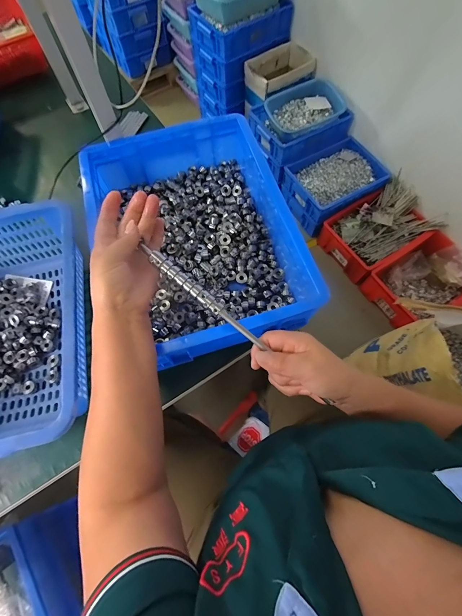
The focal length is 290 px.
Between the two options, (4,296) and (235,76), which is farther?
(235,76)

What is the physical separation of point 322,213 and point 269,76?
0.874 metres

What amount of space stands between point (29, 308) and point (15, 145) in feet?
1.549

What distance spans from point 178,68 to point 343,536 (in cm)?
247.4

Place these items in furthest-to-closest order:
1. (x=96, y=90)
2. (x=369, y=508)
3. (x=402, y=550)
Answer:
(x=96, y=90), (x=369, y=508), (x=402, y=550)

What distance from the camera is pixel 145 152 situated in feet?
1.759

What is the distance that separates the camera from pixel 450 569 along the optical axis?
15.6 cm

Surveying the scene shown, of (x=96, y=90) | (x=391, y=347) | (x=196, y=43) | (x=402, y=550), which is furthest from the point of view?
(x=196, y=43)

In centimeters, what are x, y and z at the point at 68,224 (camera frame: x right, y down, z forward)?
(-25.0, -12.8, 43.8)

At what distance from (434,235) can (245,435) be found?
124.0 cm

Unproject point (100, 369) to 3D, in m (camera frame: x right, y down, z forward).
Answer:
(-0.144, 0.068, 0.314)

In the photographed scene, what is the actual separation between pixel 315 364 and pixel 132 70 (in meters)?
2.369

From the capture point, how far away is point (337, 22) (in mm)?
1402

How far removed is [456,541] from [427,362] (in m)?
0.626

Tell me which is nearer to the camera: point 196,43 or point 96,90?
point 96,90

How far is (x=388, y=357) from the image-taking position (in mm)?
884

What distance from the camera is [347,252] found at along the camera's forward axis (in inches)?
49.73

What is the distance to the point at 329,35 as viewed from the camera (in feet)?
4.832

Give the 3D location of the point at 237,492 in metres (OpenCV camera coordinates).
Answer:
(0.006, 0.178, 0.275)

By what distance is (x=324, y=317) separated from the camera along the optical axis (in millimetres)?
1522

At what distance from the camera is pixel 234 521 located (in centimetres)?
24.7

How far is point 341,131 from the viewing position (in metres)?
1.474

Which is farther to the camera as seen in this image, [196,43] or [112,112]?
[196,43]
